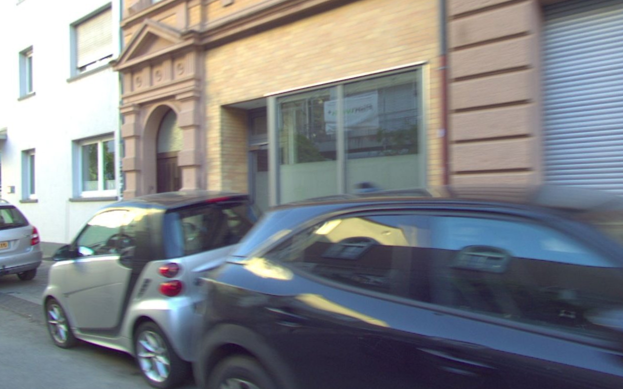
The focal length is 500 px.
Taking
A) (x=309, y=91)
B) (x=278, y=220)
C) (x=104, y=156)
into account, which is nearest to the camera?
(x=278, y=220)

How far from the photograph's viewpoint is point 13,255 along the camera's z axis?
833cm

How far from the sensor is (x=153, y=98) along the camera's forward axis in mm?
9517

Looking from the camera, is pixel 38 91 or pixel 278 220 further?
pixel 38 91

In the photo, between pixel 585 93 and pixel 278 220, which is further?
pixel 585 93

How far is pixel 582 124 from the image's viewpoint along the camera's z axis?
4.94 meters

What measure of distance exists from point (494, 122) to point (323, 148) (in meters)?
6.78

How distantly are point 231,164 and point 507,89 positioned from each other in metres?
4.89

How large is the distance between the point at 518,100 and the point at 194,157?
5.45 metres

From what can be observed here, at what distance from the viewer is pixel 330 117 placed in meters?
12.0

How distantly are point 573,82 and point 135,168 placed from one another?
786 centimetres

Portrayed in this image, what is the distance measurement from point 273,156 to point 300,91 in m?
2.25

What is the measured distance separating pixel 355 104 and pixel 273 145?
5.06 m

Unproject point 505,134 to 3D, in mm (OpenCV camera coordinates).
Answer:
(1982, -600, 5125)

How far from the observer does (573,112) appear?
494cm

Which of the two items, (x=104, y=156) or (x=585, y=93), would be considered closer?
(x=585, y=93)

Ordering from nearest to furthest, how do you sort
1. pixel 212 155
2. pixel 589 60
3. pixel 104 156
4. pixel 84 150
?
pixel 589 60 → pixel 212 155 → pixel 104 156 → pixel 84 150

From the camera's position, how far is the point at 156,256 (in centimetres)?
543

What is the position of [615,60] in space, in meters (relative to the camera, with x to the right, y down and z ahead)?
(2.90, -1.25, 4.78)

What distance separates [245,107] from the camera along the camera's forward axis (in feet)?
28.3

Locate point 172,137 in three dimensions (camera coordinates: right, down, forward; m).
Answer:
(-2.89, -1.16, 10.34)

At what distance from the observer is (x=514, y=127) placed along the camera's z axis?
504 cm

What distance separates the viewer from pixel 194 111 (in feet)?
28.5
